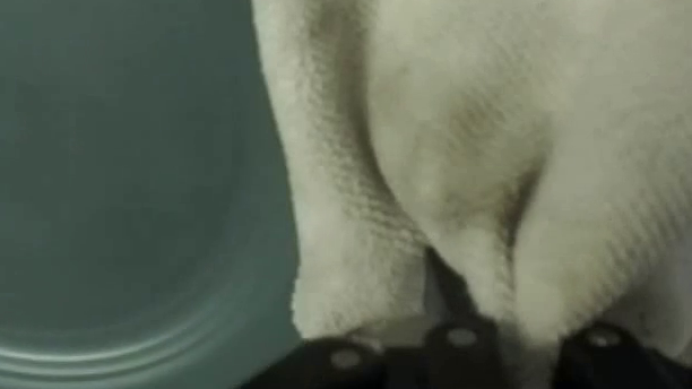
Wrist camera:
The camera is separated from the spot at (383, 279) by 0.16 m.
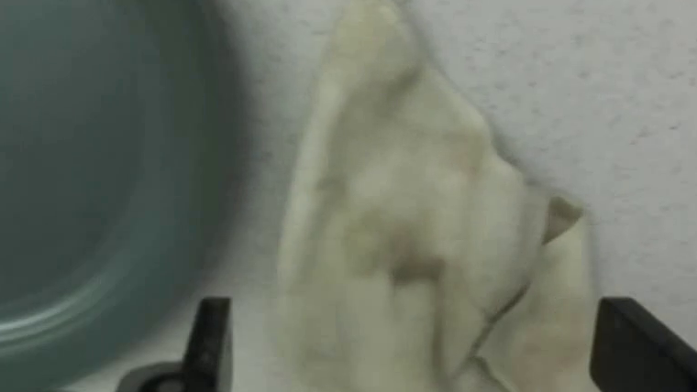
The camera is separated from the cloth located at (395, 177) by 0.29 m.
